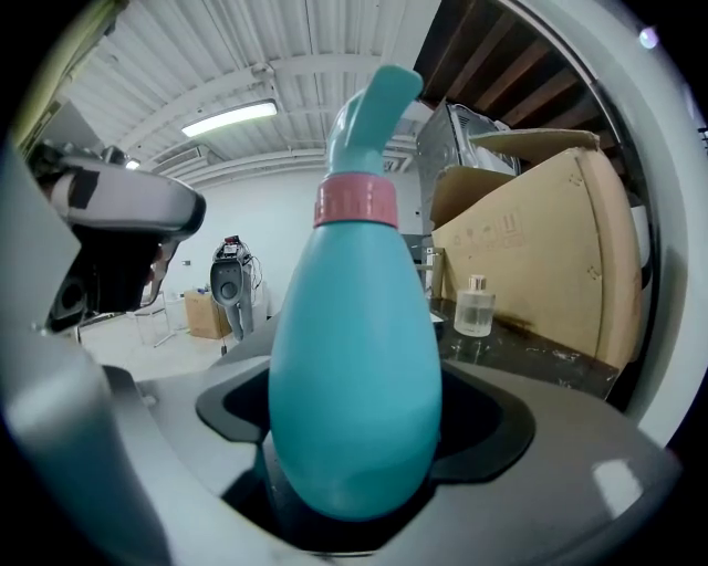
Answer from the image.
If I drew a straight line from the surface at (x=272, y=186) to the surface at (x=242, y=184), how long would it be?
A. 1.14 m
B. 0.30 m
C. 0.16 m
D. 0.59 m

D.

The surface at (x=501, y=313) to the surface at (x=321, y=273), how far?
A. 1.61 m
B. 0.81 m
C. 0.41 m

C.

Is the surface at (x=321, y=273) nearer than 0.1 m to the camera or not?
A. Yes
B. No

A.

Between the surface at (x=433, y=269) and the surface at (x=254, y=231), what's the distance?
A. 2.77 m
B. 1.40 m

A.

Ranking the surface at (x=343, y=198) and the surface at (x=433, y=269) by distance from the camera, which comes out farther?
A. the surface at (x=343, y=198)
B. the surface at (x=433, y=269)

B.

